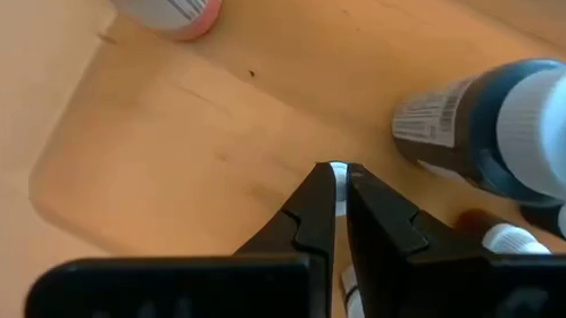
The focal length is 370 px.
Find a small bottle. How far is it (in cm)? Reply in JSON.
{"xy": [542, 130], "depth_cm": 6.6}
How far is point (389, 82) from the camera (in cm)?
16.0
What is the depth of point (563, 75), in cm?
6.7
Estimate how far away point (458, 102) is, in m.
0.094
